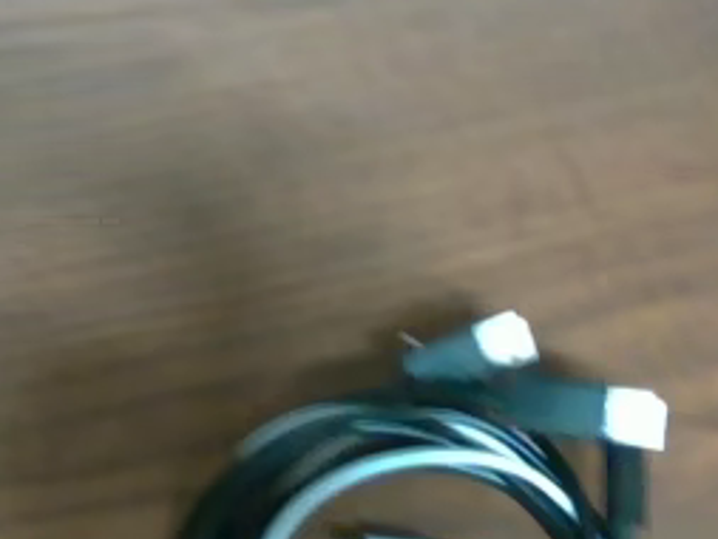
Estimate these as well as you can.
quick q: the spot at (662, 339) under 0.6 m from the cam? Yes.
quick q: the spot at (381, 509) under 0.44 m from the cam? Yes.
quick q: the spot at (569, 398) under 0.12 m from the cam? No.
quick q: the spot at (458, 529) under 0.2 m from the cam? No.
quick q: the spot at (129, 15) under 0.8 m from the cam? Yes.
